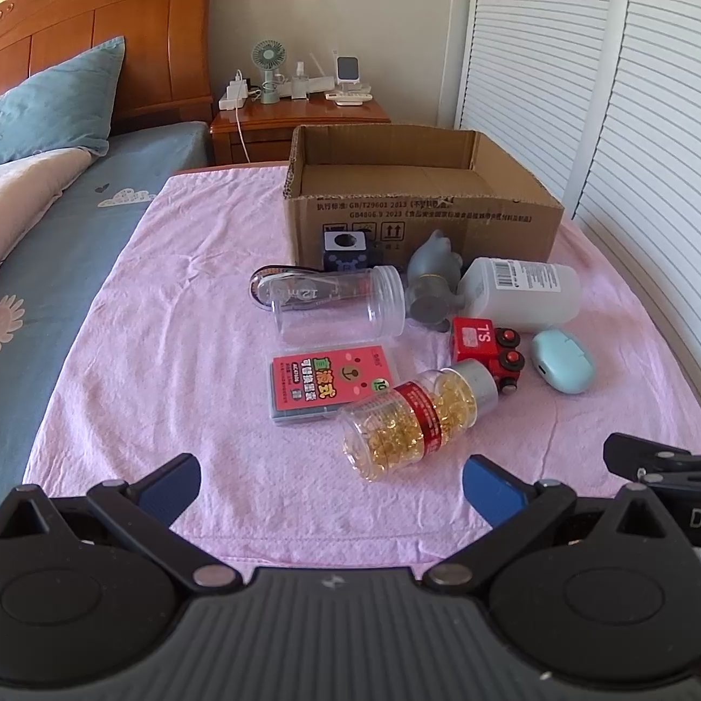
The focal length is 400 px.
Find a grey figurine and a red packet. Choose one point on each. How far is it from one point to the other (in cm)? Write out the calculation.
Grey figurine: pixel (434, 300), depth ≈ 28.0 cm
Red packet: pixel (311, 385), depth ≈ 25.9 cm
Difference in the image plane ≈ 10.5 cm
Depth difference = 28.0 − 25.9 = 2.1 cm
Straight-line distance = √(difference in the image plane² + depth difference²) = √(10.5² + 2.1²) = 10.7 cm
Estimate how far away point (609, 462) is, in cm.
14.0
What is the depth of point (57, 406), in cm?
25.4
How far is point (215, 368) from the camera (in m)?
0.282
